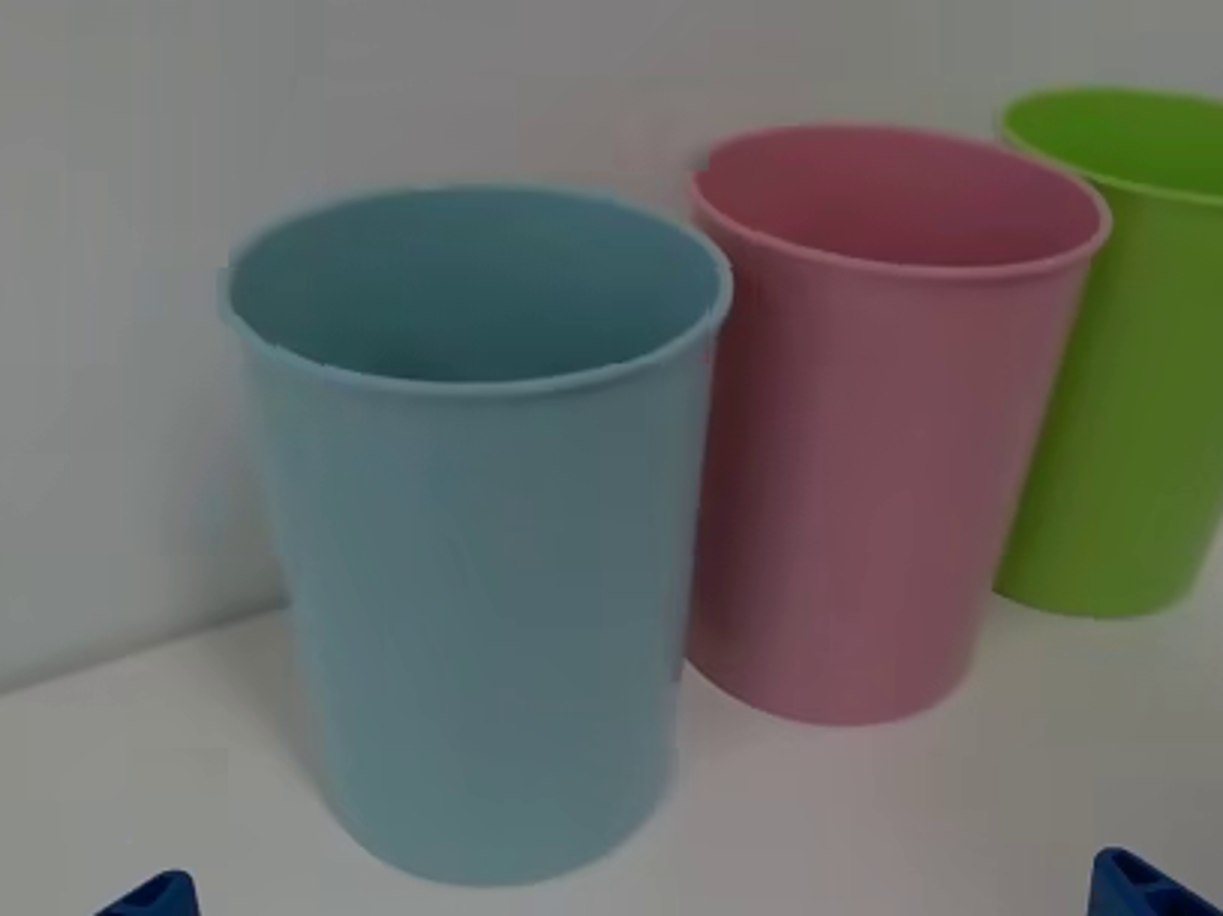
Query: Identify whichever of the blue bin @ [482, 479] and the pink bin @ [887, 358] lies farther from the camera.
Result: pink bin
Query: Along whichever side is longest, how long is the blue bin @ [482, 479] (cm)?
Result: 26.1
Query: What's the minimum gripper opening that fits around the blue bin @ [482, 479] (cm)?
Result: 14.0
